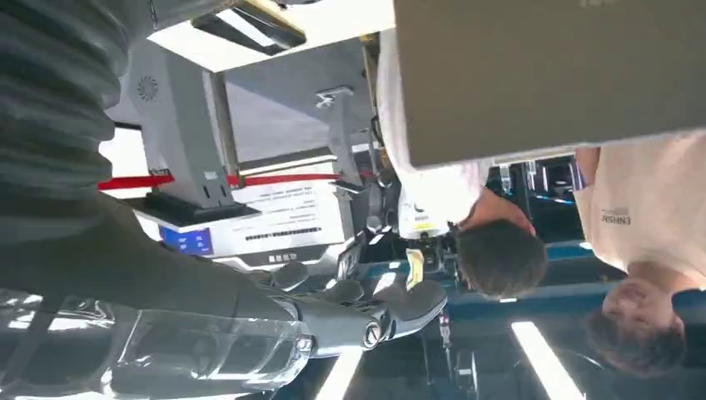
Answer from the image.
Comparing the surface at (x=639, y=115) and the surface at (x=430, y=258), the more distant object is the surface at (x=430, y=258).
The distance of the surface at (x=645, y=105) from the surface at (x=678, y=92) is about twenty-four millimetres.
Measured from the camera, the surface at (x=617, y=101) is two hundred sixty-five millimetres away.
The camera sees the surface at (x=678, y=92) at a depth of two hundred fifty-eight millimetres.
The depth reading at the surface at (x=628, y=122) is two hundred sixty millimetres.
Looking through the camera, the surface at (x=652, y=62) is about two hundred sixty-six millimetres away.
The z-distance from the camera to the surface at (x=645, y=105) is two hundred sixty millimetres.
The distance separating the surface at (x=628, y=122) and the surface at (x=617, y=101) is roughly eighteen millimetres.
